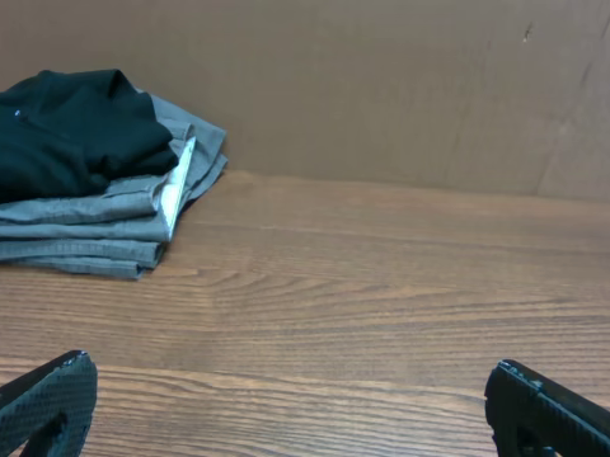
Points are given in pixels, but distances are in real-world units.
- pixel x=148, y=185 distance from pixel x=355, y=337: 24.1 centimetres
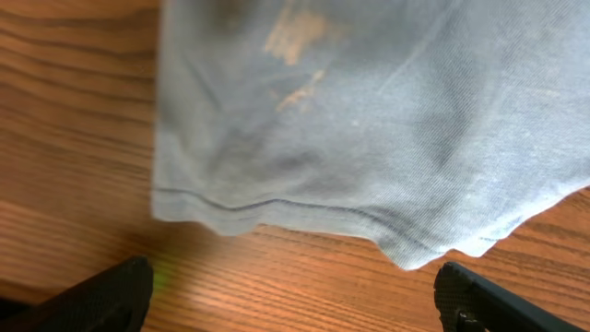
- pixel x=312, y=41 distance from pixel x=509, y=35: 6.9 centimetres
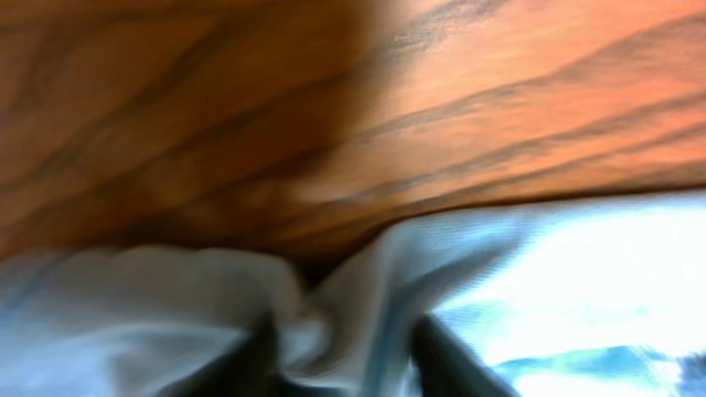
- pixel x=376, y=168 distance from pixel x=100, y=45: 6.3 centimetres
